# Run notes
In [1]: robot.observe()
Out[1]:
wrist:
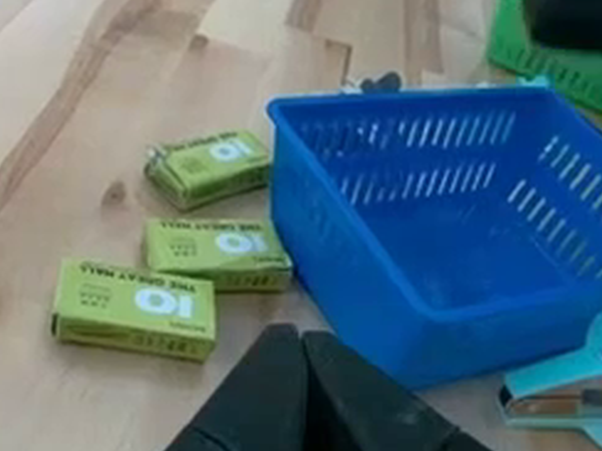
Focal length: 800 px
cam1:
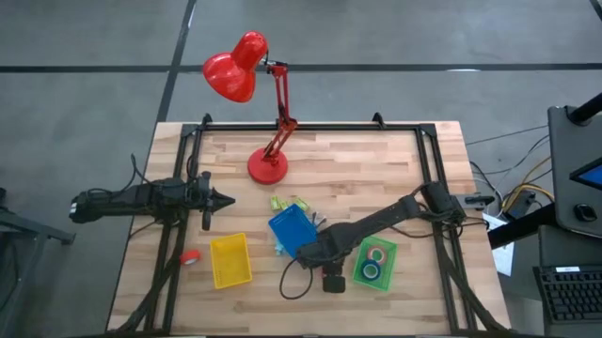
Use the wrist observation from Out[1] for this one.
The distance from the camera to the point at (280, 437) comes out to 2.9 inches.
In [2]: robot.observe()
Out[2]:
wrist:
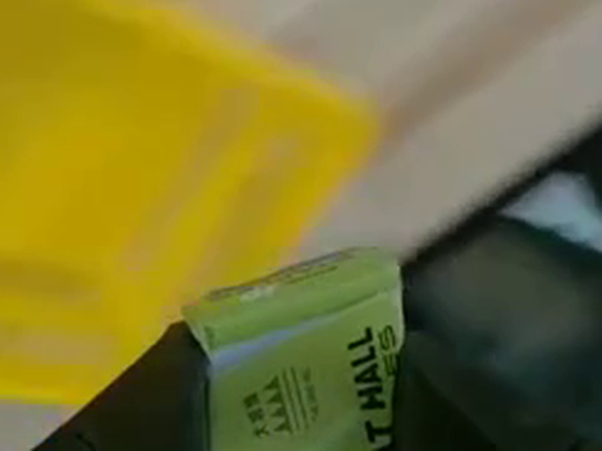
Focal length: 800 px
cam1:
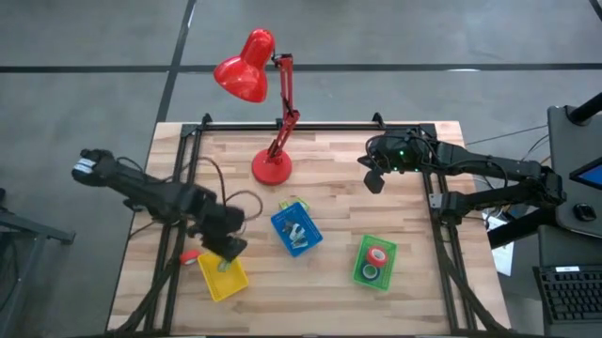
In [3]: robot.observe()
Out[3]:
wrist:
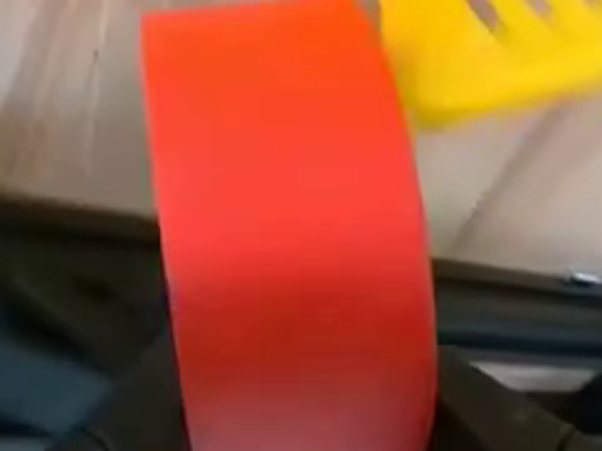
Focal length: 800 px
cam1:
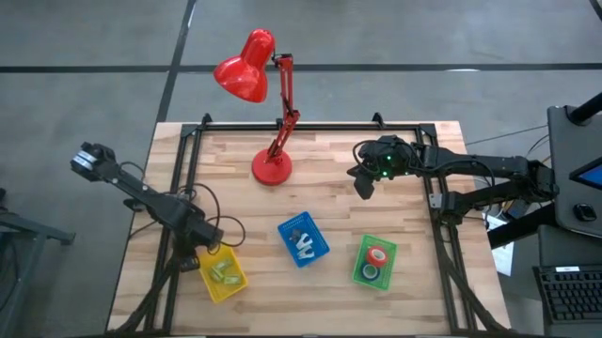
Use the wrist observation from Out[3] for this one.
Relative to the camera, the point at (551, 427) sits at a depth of 3.0 inches.
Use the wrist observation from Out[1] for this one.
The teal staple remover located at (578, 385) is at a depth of 12.7 inches.
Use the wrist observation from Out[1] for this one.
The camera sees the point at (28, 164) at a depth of 13.9 inches.
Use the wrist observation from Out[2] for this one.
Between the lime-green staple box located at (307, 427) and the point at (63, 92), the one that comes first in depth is the lime-green staple box located at (307, 427).
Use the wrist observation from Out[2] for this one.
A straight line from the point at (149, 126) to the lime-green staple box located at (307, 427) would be 7.3 inches long.
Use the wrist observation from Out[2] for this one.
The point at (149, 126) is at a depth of 10.6 inches.
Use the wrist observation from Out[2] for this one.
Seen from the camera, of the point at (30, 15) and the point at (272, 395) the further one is the point at (30, 15).
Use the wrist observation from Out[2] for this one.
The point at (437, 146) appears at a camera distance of 14.5 inches.
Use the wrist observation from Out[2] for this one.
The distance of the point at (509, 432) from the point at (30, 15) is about 7.6 inches.
